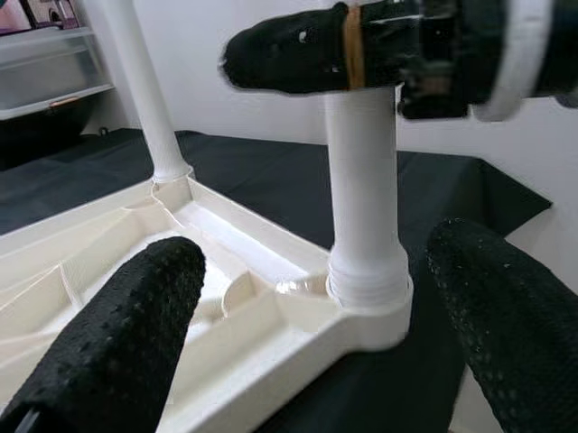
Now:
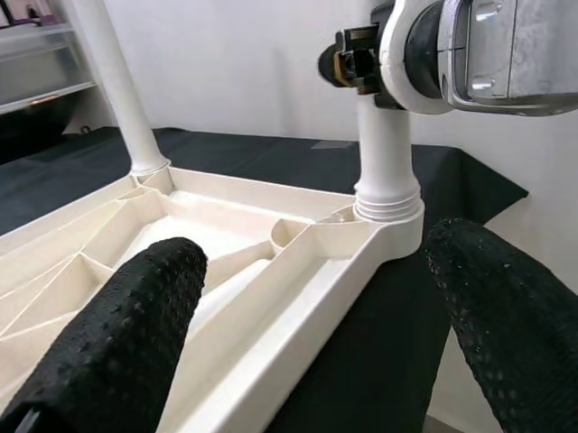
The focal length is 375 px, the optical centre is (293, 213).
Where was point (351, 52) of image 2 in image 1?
moved
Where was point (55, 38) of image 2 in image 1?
[76, 41]
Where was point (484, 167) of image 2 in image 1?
[505, 177]
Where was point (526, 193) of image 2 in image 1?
[550, 204]
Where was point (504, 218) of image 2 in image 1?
[526, 231]
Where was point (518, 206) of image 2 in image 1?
[541, 218]
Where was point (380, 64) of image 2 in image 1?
moved
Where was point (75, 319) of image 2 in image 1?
on the gripper
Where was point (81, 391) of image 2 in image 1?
on the gripper
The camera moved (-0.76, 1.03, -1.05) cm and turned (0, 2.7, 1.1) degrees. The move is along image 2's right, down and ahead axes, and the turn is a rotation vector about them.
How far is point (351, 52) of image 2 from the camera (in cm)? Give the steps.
Match in image 1: it moved, so can't triangulate
Depth by eye ~ 22.0 cm
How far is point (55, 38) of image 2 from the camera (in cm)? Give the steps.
Match in image 1: (76, 41)
Lens distortion: small
Corrected for the turn = (76, 41) rotated by (0, -2.7, -1.1) degrees = (48, 40)
Disparity in x = 48 - 55 = -7 px, too small to triangulate
Depth by eye ~ 81.3 cm
